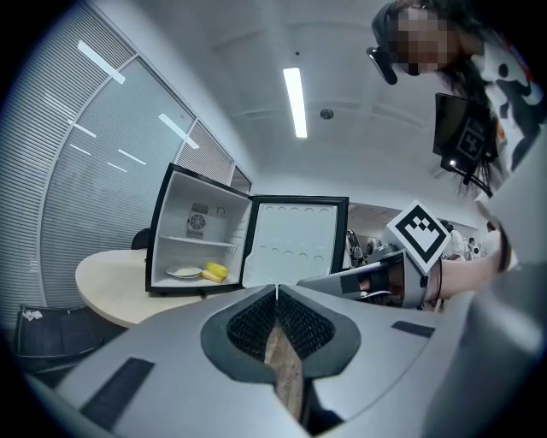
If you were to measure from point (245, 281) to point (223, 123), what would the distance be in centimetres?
245.4

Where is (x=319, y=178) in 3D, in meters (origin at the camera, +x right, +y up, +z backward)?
(1.072, 0.976, -2.928)

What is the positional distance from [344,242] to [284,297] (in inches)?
15.23

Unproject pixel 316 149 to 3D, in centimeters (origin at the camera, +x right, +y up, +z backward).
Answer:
(107.5, 178.2, -297.4)

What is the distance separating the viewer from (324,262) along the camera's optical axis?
0.421m

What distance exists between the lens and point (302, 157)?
10.062ft

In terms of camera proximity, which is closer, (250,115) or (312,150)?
(250,115)

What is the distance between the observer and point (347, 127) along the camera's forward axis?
7.363 ft

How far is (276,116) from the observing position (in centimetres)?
230.9

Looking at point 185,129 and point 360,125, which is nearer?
point 185,129

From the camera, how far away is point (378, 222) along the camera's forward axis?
3.200m

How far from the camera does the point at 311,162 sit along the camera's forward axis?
2.996m

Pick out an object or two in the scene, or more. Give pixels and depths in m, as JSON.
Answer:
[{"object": "corn", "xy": [214, 272], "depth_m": 0.518}, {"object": "plate", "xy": [184, 272], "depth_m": 0.437}]

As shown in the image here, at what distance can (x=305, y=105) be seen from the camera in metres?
1.445

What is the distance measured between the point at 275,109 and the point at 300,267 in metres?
2.925

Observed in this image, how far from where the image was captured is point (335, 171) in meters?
2.826

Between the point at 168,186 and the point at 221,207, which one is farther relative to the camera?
the point at 221,207

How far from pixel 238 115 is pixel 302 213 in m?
2.750
